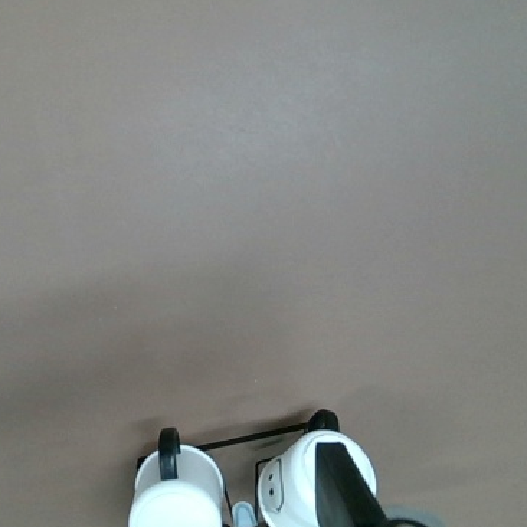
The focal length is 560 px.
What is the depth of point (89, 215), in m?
0.63
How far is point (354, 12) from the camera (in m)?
0.60
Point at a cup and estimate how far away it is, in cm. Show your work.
Location: (174, 519)
Endpoints: (136, 493), (221, 508)
Span in the image = sqrt((221 - 136)^2 + (508 - 493)^2) = 86 px
Physical span ≈ 7.8 cm
Distance from the camera = focal length * physical span / span in the image = 560 * 7.8 / 86 = 50.8 cm
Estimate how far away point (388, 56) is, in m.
0.60
